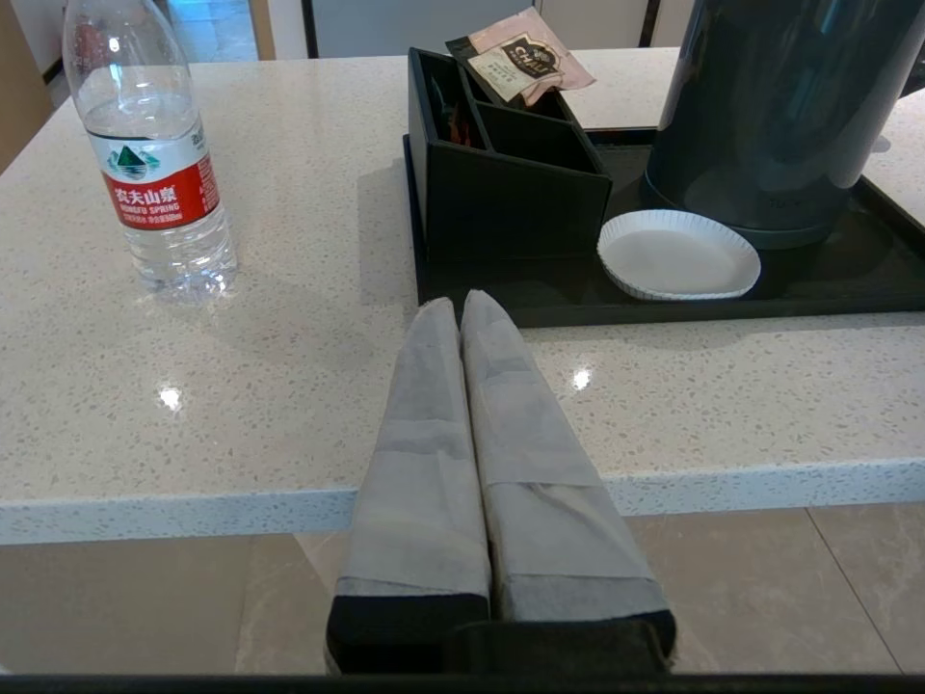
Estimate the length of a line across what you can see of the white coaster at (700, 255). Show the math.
Real size ~ 10.4 cm
Opposite edges: (597, 255), (758, 255)
Apparent size = 758 - 597 = 161 px
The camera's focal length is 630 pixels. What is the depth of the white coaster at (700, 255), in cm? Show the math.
Distance = focal length * real size / apparent size = 630 * 10.4 / 161 = 40.7 cm
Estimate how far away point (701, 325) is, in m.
0.388
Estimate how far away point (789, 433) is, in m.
0.326
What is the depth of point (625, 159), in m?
0.534
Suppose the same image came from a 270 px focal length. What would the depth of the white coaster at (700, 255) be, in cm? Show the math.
Distance = focal length * real size / apparent size = 270 * 10.4 / 161 = 17.4 cm
